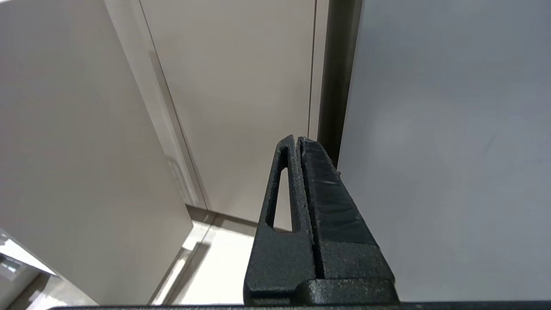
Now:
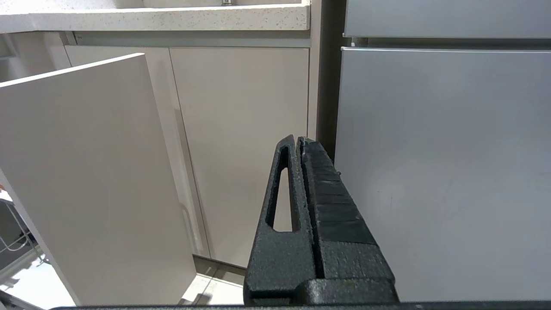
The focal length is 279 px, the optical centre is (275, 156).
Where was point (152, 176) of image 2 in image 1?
[128, 133]
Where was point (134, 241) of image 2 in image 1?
[117, 206]
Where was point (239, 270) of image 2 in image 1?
[237, 219]
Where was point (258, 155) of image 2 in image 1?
[252, 104]
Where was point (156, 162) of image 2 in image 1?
[130, 115]
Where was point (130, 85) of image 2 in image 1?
[76, 19]
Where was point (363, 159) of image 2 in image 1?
[382, 117]
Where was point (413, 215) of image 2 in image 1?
[435, 181]
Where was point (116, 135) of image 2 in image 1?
[69, 88]
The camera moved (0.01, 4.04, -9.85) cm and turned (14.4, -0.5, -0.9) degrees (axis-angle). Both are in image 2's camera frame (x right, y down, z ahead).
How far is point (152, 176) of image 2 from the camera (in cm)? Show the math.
In image 1: (128, 133)
Lens distortion: small
Corrected for the turn = (128, 133) rotated by (-14.4, 0.5, 0.9) degrees = (129, 201)
Shift in y = 201 − 176 = 25 px
Pixels from centre = 201 − 156 = 45 px
Depth = (focal length × move down − pixels from centre × move ahead) ÷ shift = (279 × 4.04 − 45 × (-9.85)) ÷ 25 = (1127.16 − (-443.25)) ÷ 25 = 1570.41 ÷ 25 = 62.8 cm
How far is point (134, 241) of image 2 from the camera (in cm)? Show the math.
In image 1: (117, 206)
Lens distortion: small
Corrected for the turn = (117, 206) rotated by (-14.4, 0.5, 0.9) degrees = (106, 280)
Shift in y = 280 − 241 = 39 px
Pixels from centre = 280 − 156 = 124 px
Depth = (focal length × move down − pixels from centre × move ahead) ÷ shift = (279 × 4.04 − 124 × (-9.85)) ÷ 39 = (1127.16 − (-1221.4)) ÷ 39 = 2348.56 ÷ 39 = 60.2 cm
